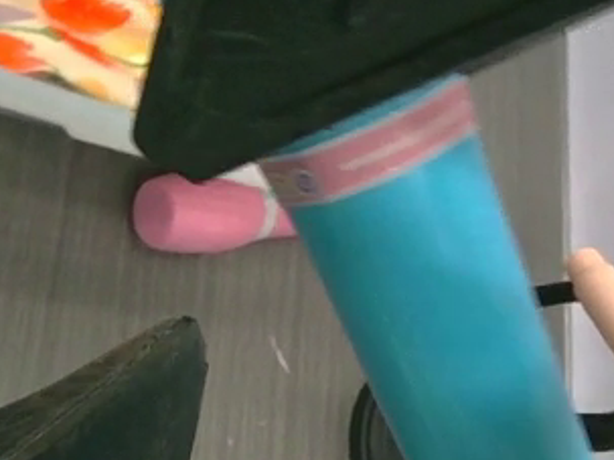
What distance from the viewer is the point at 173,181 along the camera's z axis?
458 mm

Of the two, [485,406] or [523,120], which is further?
[523,120]

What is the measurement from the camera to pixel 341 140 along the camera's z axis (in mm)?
127

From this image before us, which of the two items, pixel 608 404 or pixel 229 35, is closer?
pixel 229 35

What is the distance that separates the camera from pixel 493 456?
146 mm

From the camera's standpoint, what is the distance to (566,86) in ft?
2.798

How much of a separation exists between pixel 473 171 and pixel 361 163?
0.068 feet

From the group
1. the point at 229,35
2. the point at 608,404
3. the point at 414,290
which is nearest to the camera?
the point at 229,35

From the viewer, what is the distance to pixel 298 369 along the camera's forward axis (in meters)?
0.534

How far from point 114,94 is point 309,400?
23.6 centimetres

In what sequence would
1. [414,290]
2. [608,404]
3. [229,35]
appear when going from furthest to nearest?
[608,404] → [414,290] → [229,35]

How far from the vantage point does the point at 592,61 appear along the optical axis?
0.863m

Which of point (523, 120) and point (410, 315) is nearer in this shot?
point (410, 315)

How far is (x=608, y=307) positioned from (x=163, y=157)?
0.429 metres

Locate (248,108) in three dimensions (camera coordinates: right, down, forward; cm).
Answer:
(-0.7, -1.6, 12.0)

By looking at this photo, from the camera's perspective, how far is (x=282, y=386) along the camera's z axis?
1.719 feet

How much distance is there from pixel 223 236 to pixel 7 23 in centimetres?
14.9

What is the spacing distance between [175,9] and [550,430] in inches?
3.62

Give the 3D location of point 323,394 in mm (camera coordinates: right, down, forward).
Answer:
(12, 101, 545)

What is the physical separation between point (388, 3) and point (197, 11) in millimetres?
26

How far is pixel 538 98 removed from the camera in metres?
0.804

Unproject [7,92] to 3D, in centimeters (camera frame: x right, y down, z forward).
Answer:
(-10.4, -4.9, 32.9)

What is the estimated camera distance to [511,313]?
0.144m
